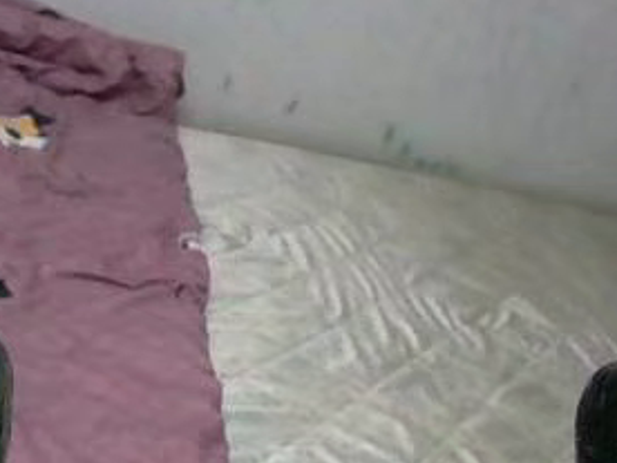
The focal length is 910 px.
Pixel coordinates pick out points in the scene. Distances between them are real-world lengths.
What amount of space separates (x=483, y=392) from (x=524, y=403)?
4.6 cm

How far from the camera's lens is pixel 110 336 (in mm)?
833

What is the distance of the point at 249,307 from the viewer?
1021 mm

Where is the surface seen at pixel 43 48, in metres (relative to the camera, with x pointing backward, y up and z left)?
(-1.351, 0.268, 0.391)

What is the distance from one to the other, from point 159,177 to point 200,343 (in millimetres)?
391

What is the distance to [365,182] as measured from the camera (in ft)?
4.982

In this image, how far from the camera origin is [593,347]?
1188mm

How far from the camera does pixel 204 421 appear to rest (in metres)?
0.743

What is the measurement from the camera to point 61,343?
799 millimetres

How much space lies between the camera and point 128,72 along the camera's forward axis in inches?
54.27

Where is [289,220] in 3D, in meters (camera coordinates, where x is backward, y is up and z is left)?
(-1.279, 0.014, 0.028)

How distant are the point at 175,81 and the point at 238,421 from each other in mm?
716

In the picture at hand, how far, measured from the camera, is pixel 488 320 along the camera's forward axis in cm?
117.2

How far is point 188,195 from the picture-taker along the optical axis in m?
1.196

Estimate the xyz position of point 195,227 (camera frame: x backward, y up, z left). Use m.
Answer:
(-1.116, 0.005, 0.139)
